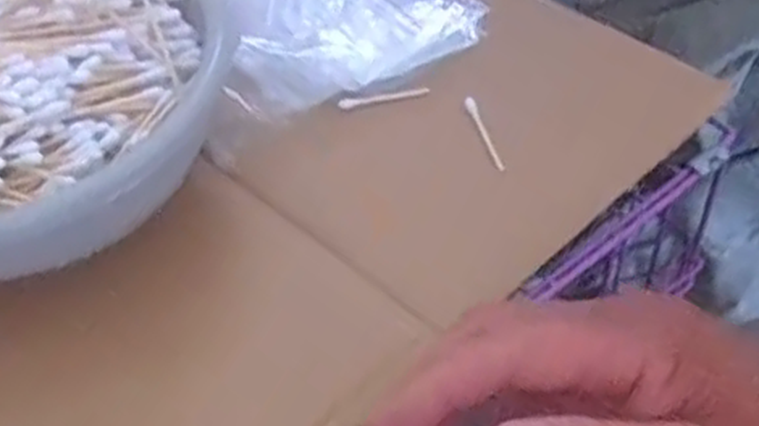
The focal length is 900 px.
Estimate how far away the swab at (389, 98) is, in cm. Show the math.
Edge pixels: (337, 106), (429, 92)
Actual size ≈ 4.5 cm
Size in pixels = √((429 − 337)² + (106 − 92)²) = 93 px
Distance = focal length × actual size / size in pixels = 900 × 4.5 / 93 = 43.5 cm
